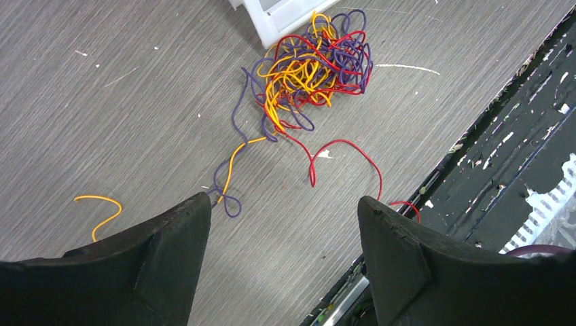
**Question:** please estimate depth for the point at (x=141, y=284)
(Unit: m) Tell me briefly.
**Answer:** The range from the camera to the point at (x=141, y=284) is 0.079 meters.

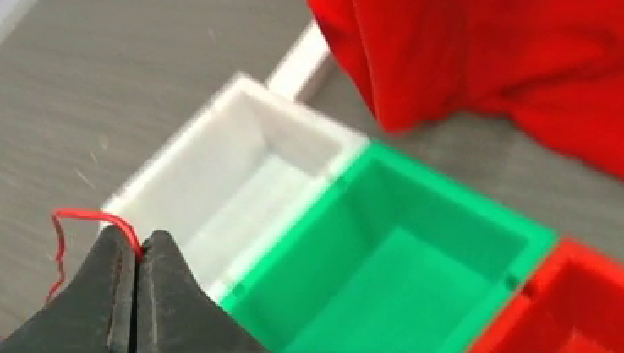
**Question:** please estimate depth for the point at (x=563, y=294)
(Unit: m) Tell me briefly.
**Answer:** The range from the camera to the point at (x=563, y=294) is 0.407 meters.

